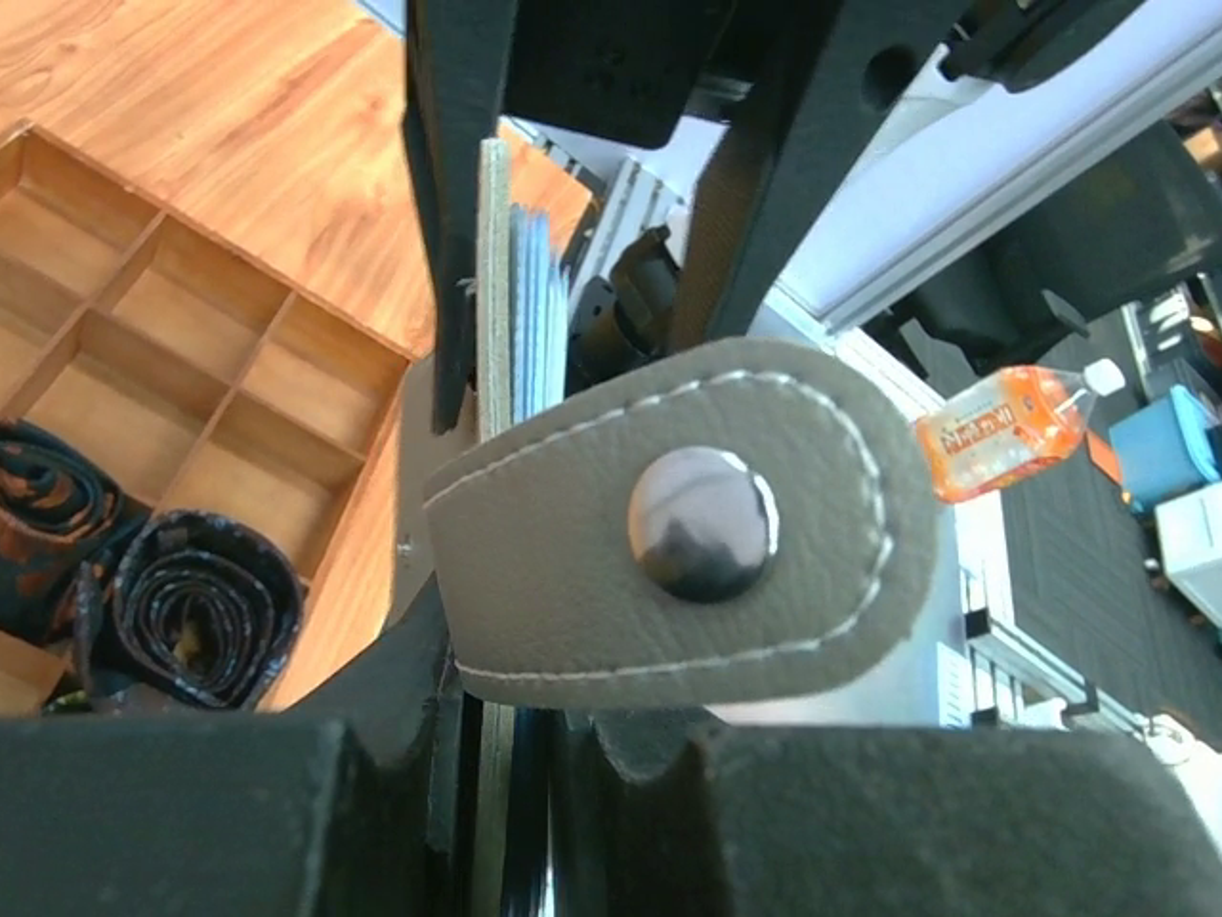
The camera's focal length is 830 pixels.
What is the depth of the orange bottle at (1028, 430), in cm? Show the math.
True size ≈ 10.1 cm
Edges: (999, 372), (1046, 466)
Size in the image = √((1046 - 999)² + (466 - 372)²) = 105 px
Distance from the camera = focal length · true size / size in the image = 830 · 10.1 / 105 = 79.8 cm
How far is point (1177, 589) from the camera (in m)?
3.317
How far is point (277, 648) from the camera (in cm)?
37.5
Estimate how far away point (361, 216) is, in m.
0.622
